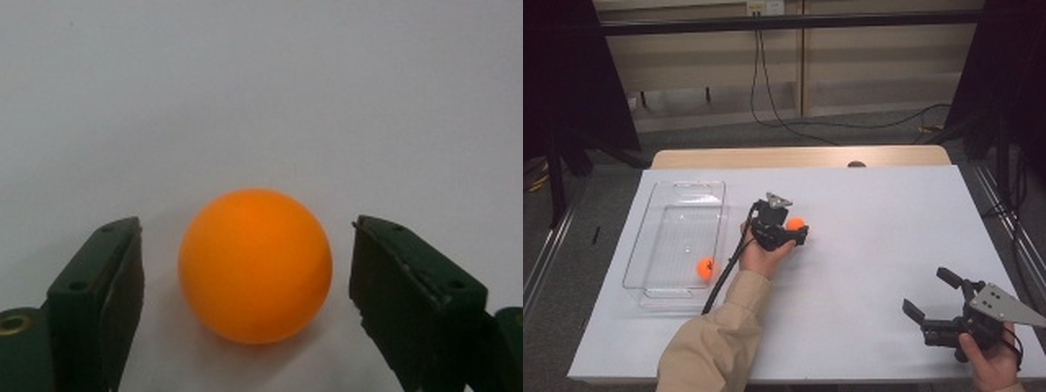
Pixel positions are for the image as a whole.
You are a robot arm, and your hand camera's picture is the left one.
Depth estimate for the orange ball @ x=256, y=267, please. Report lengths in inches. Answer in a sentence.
The estimated depth of the orange ball @ x=256, y=267 from the camera is 3.6 in.

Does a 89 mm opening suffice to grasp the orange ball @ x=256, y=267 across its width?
yes

